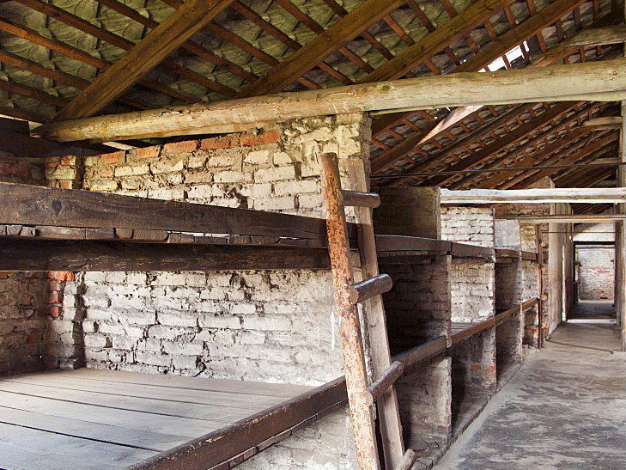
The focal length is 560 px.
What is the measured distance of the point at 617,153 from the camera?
13934 mm

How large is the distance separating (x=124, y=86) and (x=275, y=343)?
76.1 inches

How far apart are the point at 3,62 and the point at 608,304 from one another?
2238 centimetres

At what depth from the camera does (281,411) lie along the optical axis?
2674 millimetres

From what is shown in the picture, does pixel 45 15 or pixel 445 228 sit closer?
pixel 45 15

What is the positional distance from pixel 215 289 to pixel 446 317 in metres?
2.43

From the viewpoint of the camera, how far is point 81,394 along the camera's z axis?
3394 mm

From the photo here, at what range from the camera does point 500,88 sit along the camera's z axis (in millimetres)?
3392

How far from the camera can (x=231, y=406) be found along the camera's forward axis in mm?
3061

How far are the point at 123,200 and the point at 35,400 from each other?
205 centimetres

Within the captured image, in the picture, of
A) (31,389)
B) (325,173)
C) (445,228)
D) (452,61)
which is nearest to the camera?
(325,173)

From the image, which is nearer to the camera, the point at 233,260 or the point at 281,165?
the point at 233,260

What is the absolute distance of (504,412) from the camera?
22.5 ft

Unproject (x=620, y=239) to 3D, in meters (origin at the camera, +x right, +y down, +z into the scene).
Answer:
(7.89, 0.11, 14.13)

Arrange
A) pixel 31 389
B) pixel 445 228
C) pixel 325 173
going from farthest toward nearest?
1. pixel 445 228
2. pixel 31 389
3. pixel 325 173

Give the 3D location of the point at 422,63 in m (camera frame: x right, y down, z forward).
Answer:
(0.95, -1.49, 4.86)

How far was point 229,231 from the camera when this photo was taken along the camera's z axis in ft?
7.39

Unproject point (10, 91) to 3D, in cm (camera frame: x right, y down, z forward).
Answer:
(-196, -93, 375)

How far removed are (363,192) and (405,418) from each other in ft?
11.2

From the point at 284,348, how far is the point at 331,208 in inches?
56.0

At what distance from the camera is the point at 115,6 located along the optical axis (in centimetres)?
312

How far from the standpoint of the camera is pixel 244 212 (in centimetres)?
235

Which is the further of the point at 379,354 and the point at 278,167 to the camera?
the point at 278,167
